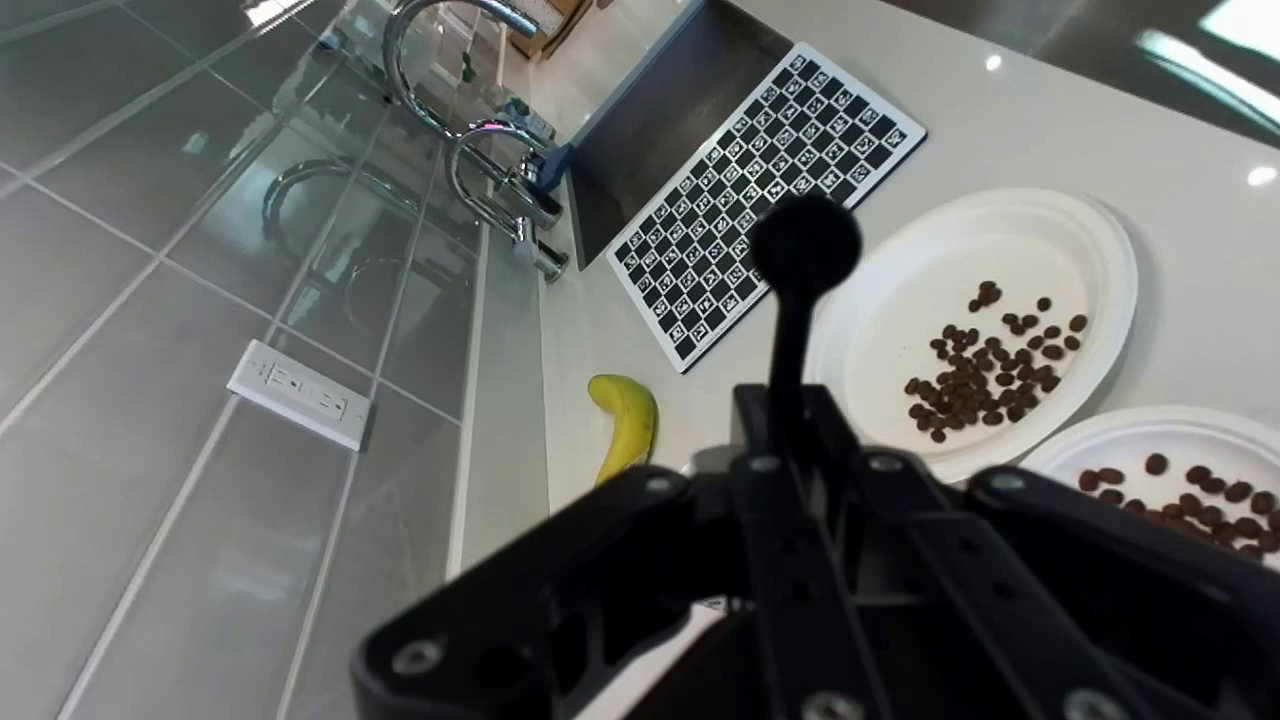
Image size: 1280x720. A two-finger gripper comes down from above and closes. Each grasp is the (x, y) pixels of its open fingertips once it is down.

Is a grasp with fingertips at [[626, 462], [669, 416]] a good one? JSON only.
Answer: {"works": false, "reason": "finger_hits_object"}

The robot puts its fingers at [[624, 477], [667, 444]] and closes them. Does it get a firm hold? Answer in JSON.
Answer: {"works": false, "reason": "slips"}

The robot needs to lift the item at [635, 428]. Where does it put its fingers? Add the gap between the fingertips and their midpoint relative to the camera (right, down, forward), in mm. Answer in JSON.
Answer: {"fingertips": [[609, 423], [650, 381]], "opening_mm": 60, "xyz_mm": [-16, 39, 718]}

